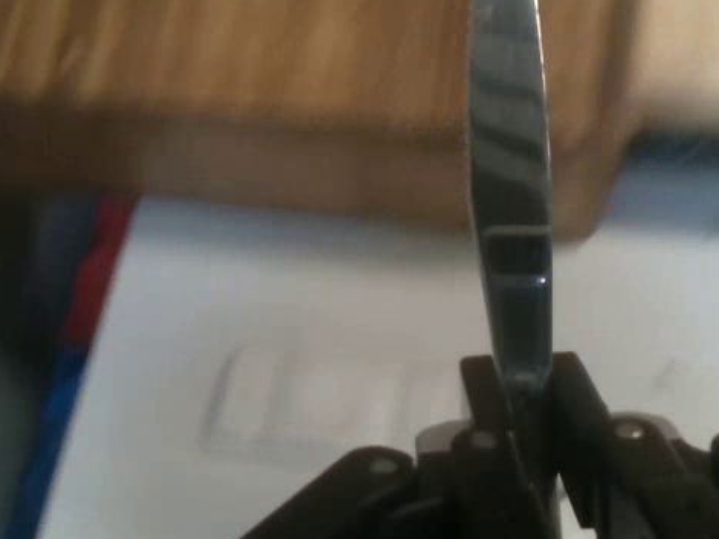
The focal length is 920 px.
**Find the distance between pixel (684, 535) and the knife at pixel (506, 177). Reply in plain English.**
Straight line: 71 mm.

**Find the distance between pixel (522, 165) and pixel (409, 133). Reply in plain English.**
Straight line: 199 mm.

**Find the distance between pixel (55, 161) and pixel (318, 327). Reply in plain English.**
Straight line: 147 mm.

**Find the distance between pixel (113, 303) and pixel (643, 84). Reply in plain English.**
Straight line: 272 mm.

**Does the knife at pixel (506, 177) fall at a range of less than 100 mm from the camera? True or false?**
False

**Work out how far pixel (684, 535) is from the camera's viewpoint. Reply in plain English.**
About 105 mm.

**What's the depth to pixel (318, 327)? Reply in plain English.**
451 mm from the camera.

